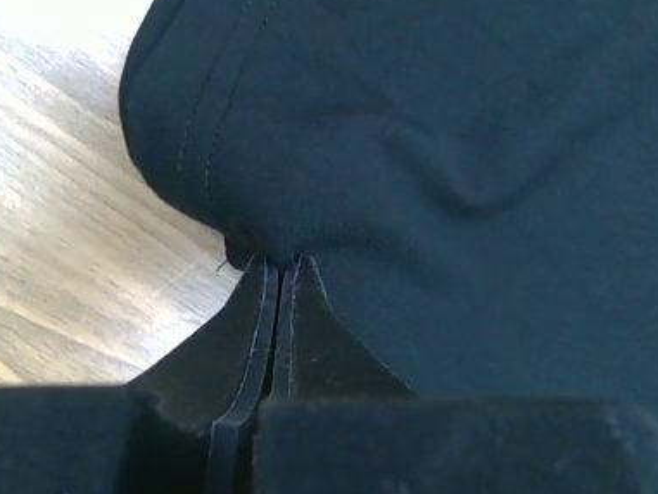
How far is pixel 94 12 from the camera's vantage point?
0.177 metres

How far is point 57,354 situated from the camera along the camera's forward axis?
195 mm

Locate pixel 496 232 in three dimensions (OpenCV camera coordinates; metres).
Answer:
(0.057, -0.005, 0.231)

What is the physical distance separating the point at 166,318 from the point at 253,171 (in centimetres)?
5.1

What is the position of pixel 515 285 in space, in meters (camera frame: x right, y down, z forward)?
(0.064, 0.013, 0.238)

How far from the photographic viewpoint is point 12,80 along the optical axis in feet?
0.574

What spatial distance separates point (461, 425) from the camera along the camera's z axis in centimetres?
3.4

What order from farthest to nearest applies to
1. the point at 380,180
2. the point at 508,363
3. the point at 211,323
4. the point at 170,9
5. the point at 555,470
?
1. the point at 508,363
2. the point at 380,180
3. the point at 170,9
4. the point at 211,323
5. the point at 555,470

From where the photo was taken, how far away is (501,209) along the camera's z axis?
0.229m

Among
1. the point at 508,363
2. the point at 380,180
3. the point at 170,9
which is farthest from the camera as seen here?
the point at 508,363

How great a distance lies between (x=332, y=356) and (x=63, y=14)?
134 millimetres

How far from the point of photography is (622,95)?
0.236 m

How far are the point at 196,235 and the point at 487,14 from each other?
0.382 feet

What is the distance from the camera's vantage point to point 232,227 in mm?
199

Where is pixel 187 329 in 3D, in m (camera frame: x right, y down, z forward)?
(-0.043, 0.024, 0.205)

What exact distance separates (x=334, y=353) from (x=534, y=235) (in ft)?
0.524

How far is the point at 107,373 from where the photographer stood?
201 millimetres

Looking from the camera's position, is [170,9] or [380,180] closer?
[170,9]

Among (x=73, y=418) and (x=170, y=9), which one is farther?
(x=170, y=9)

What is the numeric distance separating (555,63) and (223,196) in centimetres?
12.0

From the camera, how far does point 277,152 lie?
7.77 inches

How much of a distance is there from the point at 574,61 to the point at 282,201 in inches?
4.41

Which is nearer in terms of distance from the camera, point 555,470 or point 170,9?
point 555,470
